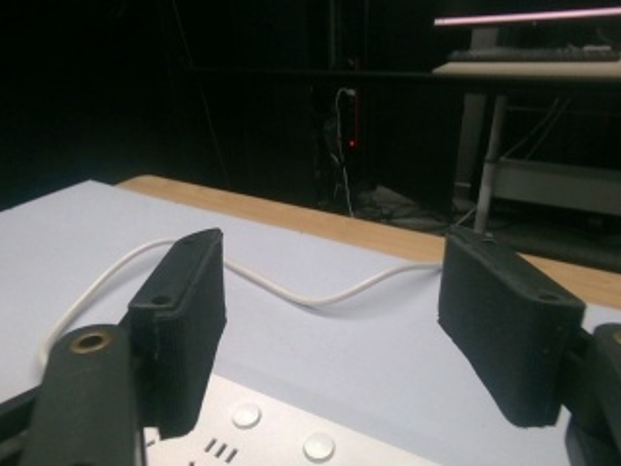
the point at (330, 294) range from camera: 367 mm
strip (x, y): (284, 437)
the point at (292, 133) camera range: 1570 mm
